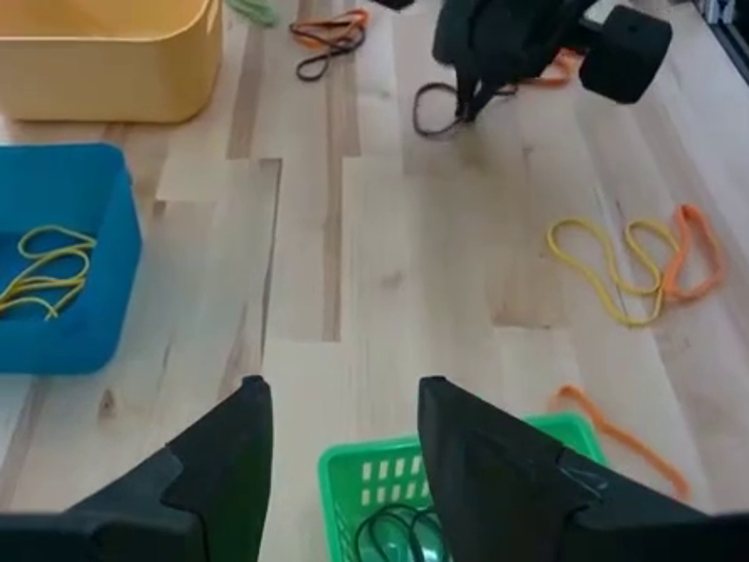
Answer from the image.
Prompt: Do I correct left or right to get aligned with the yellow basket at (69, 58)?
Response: Left

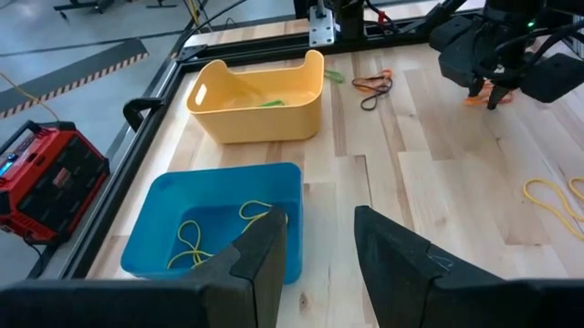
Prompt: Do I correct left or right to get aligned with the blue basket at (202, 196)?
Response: Left

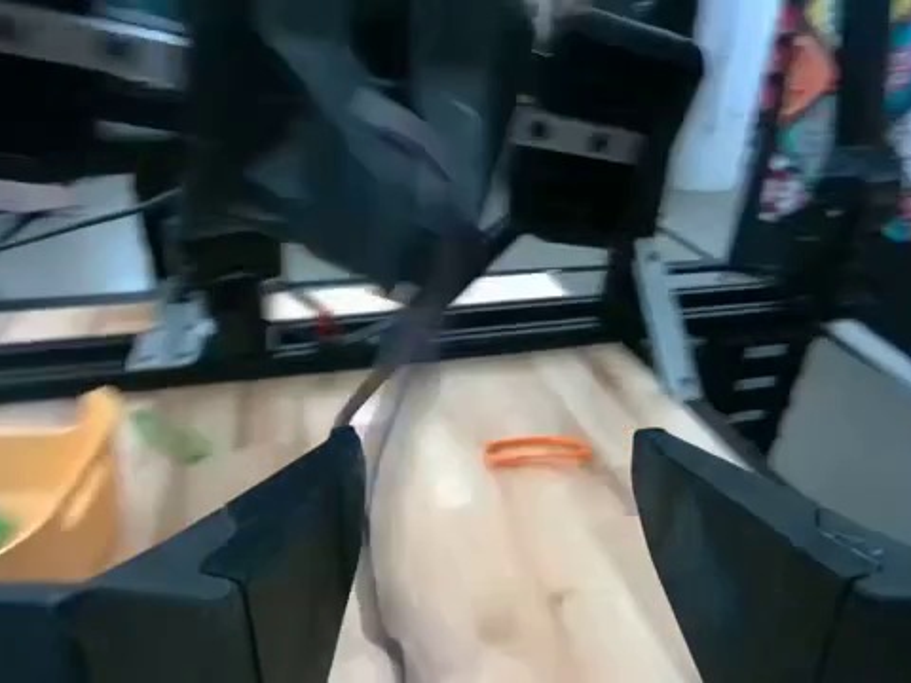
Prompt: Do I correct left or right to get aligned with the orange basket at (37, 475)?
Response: Left

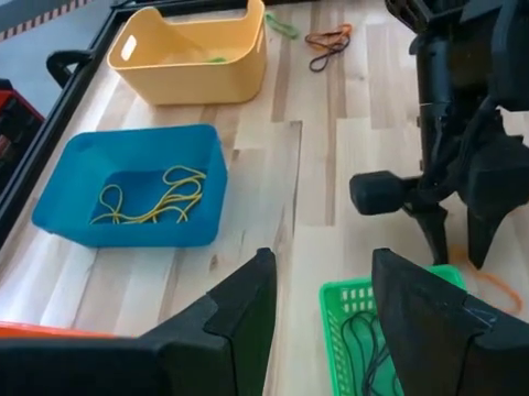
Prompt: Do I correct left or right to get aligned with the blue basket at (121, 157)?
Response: Left

